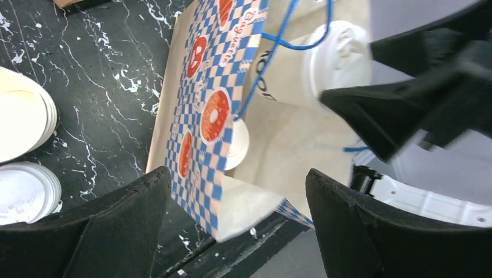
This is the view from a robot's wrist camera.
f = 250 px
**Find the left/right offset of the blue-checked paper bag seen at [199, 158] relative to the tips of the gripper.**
3.5cm to the left

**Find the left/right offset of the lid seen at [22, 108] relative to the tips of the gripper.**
19.9cm to the left

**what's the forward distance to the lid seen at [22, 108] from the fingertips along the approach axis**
8.7cm

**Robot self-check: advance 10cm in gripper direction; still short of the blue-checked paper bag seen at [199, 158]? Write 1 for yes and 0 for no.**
0

